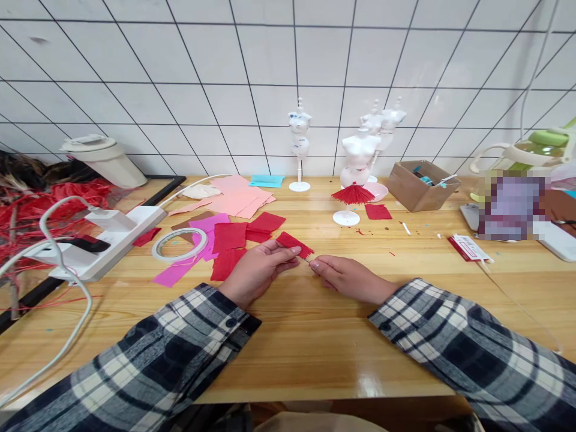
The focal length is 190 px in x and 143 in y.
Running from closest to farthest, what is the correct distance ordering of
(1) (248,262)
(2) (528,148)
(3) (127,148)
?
1. (1) (248,262)
2. (2) (528,148)
3. (3) (127,148)

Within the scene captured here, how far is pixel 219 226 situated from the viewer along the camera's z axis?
1.387 feet

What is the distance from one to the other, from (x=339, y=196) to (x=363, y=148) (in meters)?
0.119

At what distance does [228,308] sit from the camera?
0.772ft

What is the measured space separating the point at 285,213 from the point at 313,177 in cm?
23.2

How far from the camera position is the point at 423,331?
0.605 ft

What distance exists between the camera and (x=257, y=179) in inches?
23.00

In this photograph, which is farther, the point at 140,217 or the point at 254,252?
the point at 140,217

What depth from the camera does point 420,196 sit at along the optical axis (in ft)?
1.263

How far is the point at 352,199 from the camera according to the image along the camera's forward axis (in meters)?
0.339

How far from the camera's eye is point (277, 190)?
550 millimetres

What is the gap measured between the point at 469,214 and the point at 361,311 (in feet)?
1.314

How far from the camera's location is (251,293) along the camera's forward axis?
0.845 ft

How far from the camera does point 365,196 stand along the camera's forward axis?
1.078 feet

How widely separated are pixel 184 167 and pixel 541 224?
35.34 inches

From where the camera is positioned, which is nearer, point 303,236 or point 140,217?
point 303,236

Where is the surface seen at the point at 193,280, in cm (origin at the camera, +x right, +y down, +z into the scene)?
(-15.6, 14.3, 34.0)

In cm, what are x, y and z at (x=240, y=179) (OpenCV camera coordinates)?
(-13.8, -14.6, 59.6)

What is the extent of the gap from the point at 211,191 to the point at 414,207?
52.4cm

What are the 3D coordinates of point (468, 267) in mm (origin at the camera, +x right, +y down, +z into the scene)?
(333, 125, 296)

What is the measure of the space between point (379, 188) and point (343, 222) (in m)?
0.173

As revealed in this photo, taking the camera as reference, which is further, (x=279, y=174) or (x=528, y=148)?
(x=279, y=174)

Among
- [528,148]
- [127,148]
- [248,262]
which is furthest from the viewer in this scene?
[127,148]
